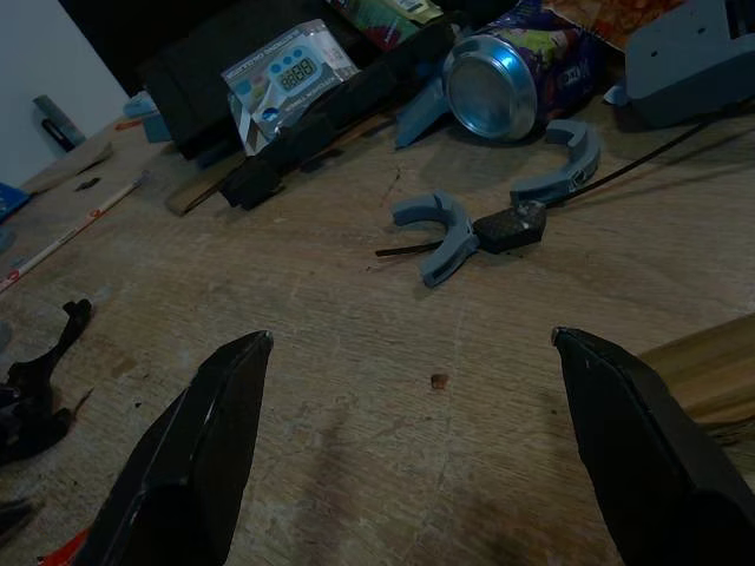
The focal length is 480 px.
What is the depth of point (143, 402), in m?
0.221
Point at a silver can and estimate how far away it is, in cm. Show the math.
Location: (501, 83)
Opposite edges: (490, 34), (490, 138)
Size in pixels = 138 − 34 = 104 px
True size ≈ 5.2 cm
Depth = focal length × true size ÷ size in pixels = 480 × 5.2 ÷ 104 = 24.0 cm
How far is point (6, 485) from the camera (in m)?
0.215
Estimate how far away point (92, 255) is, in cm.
38.4
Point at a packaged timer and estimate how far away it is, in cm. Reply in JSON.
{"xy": [284, 77], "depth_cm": 36.1}
